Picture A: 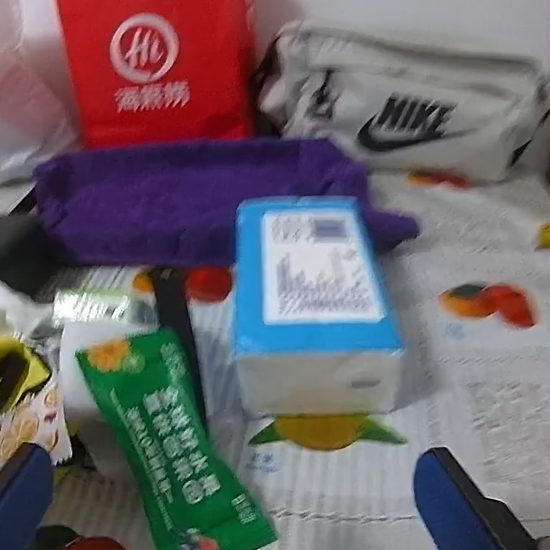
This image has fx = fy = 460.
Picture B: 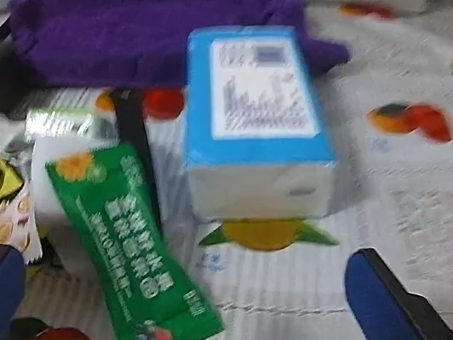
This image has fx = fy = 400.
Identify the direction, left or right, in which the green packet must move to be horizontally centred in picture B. right
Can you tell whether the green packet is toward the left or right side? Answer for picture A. left
